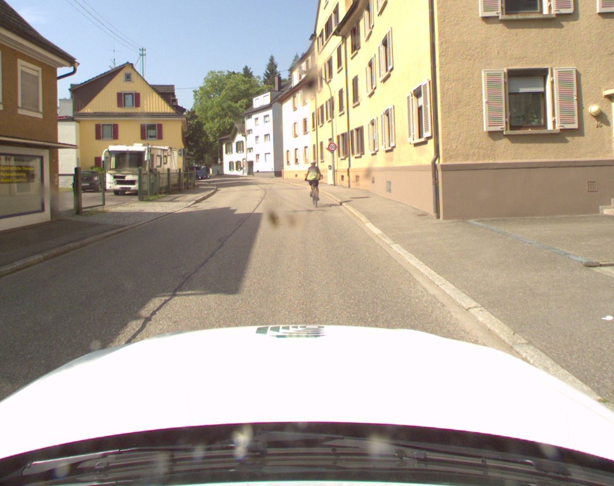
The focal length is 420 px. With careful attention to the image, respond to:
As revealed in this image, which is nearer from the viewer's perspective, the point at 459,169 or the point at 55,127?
the point at 459,169

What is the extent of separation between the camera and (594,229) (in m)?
9.12

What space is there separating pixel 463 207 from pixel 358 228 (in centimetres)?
256

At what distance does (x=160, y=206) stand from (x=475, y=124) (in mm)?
14251

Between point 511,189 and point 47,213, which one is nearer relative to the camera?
point 511,189

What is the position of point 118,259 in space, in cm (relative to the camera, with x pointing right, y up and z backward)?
(-355, -30, -789)

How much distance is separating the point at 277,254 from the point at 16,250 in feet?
18.5

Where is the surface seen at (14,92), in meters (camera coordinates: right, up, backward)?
(-8.18, 4.06, -10.73)

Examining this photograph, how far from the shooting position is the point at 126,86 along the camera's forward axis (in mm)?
32801

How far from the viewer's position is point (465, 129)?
1051 centimetres

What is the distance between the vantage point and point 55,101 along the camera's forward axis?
1287 centimetres

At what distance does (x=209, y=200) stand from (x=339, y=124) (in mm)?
10086

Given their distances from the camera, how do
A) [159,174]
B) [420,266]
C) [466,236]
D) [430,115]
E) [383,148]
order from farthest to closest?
[159,174] > [383,148] > [430,115] > [466,236] > [420,266]

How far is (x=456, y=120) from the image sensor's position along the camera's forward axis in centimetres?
1046

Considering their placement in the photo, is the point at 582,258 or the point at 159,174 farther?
the point at 159,174

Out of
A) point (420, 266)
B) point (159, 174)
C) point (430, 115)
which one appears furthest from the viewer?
point (159, 174)

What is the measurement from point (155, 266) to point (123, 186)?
1956cm

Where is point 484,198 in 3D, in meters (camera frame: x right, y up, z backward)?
(4.39, 1.12, -10.71)

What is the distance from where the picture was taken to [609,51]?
404 inches

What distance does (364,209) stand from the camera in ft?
45.5

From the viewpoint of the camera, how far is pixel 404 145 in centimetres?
1417

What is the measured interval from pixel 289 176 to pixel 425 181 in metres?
36.3

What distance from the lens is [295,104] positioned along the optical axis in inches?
1695
